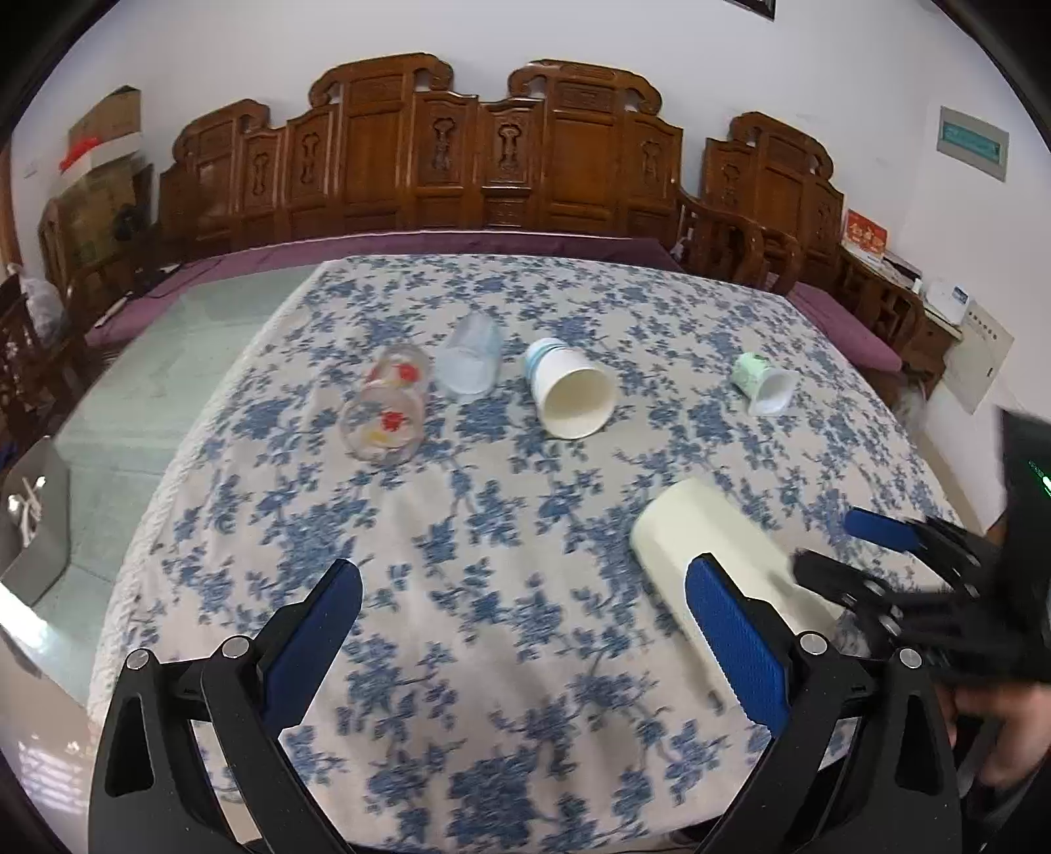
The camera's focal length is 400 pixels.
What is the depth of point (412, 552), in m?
0.27
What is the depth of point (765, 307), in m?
0.68
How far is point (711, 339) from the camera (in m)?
0.53
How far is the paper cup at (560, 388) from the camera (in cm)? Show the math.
Real size ≈ 6.8 cm
Endpoints: (533, 397), (609, 373)
Size in pixels = sqrt((609 - 533)^2 + (397 - 373)^2) = 80 px
Distance = focal length * real size / size in pixels = 400 * 6.8 / 80 = 34.0 cm
